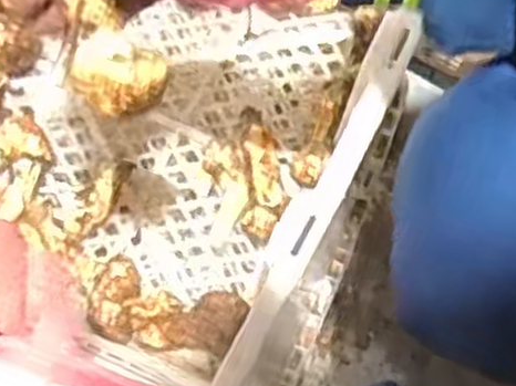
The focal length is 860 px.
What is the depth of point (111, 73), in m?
0.349
